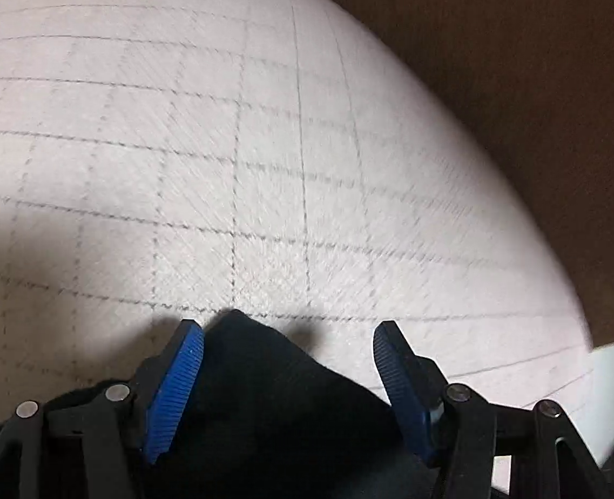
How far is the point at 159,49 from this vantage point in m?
0.137

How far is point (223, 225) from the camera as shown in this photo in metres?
0.129

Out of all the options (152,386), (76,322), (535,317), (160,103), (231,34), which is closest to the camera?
(152,386)

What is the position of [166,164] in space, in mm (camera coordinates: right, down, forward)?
(-58, -35, 126)

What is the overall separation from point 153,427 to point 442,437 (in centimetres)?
7.1

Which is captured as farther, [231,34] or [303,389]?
[231,34]

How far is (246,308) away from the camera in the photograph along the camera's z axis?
125 millimetres

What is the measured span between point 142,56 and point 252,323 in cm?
14.1

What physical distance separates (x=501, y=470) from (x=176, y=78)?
0.302 metres

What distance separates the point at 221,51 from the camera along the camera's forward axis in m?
0.152

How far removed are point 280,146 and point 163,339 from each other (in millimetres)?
99

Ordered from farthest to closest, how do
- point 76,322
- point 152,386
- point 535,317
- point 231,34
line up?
point 535,317, point 231,34, point 76,322, point 152,386

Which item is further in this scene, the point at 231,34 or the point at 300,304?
the point at 231,34

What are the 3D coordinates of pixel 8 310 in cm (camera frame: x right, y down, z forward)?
(-11.2, 2.4, 8.5)

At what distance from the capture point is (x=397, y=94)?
0.656ft

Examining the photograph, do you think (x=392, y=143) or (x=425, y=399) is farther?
(x=392, y=143)

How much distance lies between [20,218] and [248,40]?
0.495 feet

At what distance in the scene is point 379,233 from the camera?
6.30 inches

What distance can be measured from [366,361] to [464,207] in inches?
4.72

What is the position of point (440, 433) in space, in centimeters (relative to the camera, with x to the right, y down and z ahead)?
(3.4, 4.6, 6.9)

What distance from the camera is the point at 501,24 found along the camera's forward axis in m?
0.185

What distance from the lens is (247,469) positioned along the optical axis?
10.1cm

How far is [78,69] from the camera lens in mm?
117
